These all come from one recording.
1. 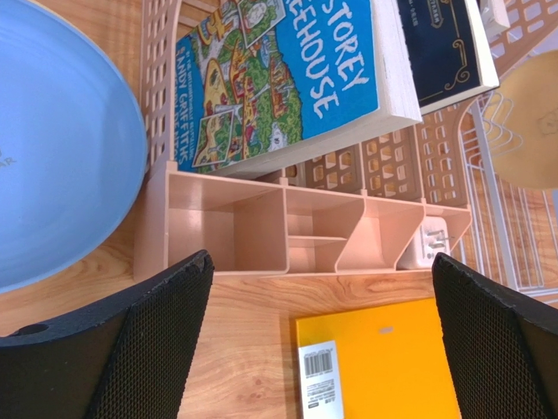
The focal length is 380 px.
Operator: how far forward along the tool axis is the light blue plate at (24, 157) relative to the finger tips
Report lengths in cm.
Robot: Depth-wise, along the approach, the light blue plate at (24, 157) lies in front of the fingers by 10.3 centimetres.
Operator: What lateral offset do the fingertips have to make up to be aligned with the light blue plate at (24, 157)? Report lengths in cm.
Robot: Compared with the fingertips, the light blue plate at (24, 157) sits off to the side by 19.7 centimetres to the left.
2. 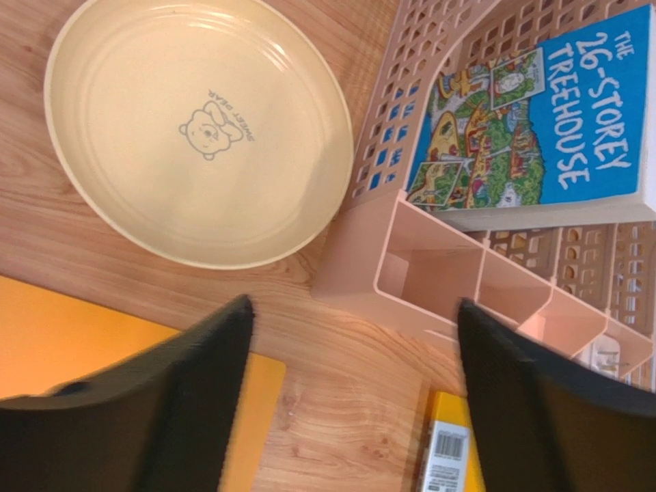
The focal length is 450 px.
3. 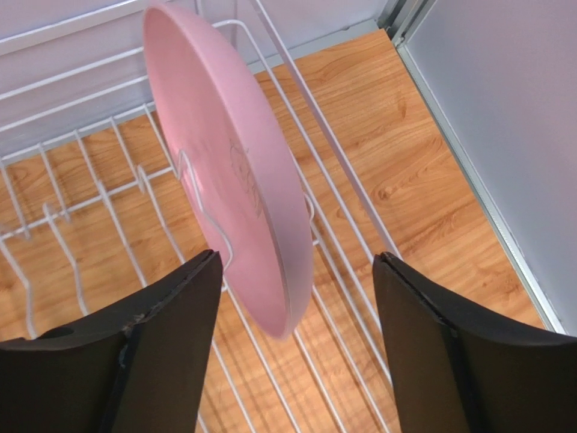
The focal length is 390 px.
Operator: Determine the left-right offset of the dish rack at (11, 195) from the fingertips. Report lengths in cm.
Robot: The side offset from the fingertips to the dish rack at (11, 195) works out to 22.2 centimetres to the left.
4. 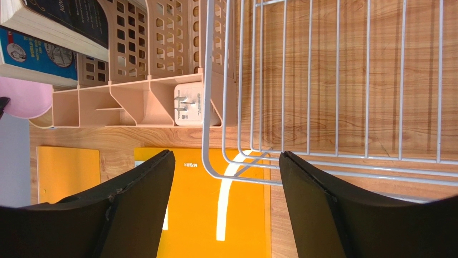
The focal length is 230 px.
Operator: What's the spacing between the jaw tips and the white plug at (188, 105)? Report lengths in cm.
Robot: Measured at the fingertips, my distance to the white plug at (188, 105) is 16.8 centimetres.
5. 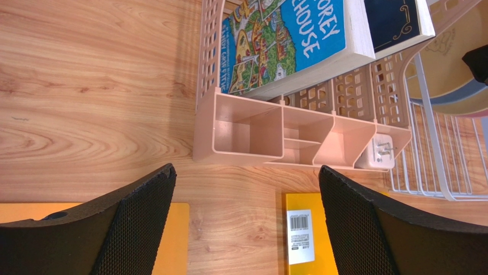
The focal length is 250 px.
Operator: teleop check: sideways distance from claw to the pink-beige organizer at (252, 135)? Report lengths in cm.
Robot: Measured sideways from the fingers, the position of the pink-beige organizer at (252, 135) is 0.7 centimetres to the right.
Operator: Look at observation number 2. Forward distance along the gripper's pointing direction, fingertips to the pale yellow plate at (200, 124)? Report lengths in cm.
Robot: The along-axis distance from the fingertips to the pale yellow plate at (200, 124) works out to 18.5 centimetres.
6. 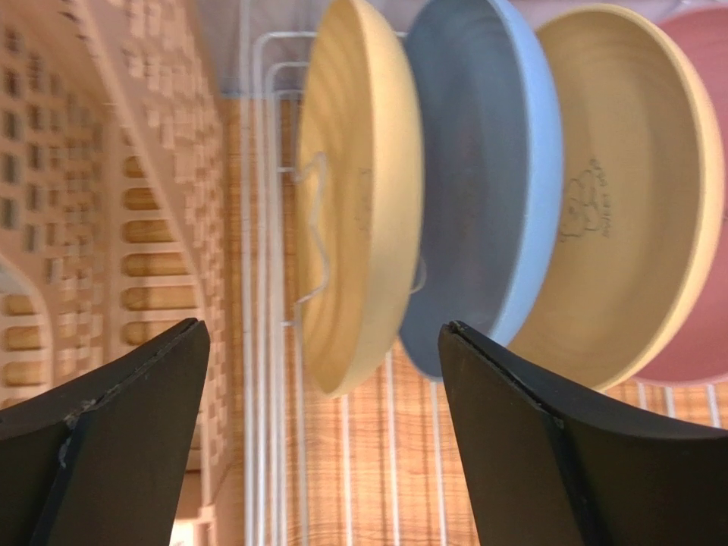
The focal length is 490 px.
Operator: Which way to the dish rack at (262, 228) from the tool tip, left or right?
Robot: To bring the tool in line with the dish rack at (262, 228), nudge it left.
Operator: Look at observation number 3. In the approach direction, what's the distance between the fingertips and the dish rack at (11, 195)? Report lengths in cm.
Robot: Counting only the direction the gripper points, the dish rack at (11, 195) is ahead of the jaw tips by 12.0 centimetres.
